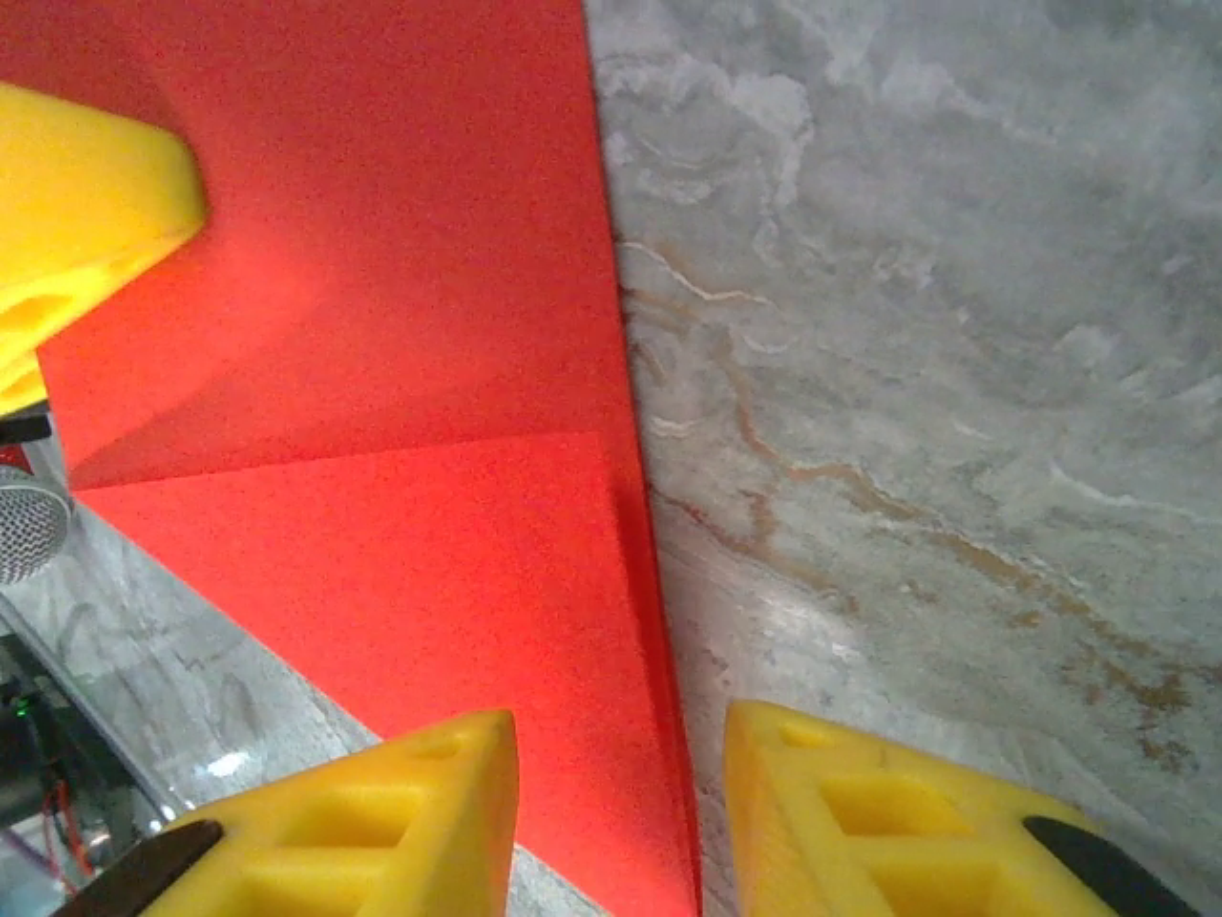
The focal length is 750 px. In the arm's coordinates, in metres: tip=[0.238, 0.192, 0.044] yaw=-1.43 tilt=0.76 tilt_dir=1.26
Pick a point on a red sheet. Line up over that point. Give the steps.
Red sheet: at (392, 291)
Going straight down, the gripper lands at: (752, 660)
Gap right in the image ≈ -0.061 m
Gap up in the image ≈ 0.061 m
Image right, in the arm's axes = (cos(yaw), sin(yaw)) = (cos(-1.43), sin(-1.43)) = (0.140, -0.990)
Image up, in the arm's axes = (-sin(yaw), cos(yaw)) = (0.990, 0.140)
Move = gap right · image right + gap up · image up = -0.061 · (0.140, -0.990) + 0.061 · (0.990, 0.140) = (0.052, 0.069) m
Goal = tip + move = (0.238, 0.192) + (0.052, 0.069) = (0.290, 0.261) m
Distance to move = √(0.052² + 0.069²) = 0.086 m
Lined up already (within 0.02 m)? 0.086 ≥ 0.02, so no
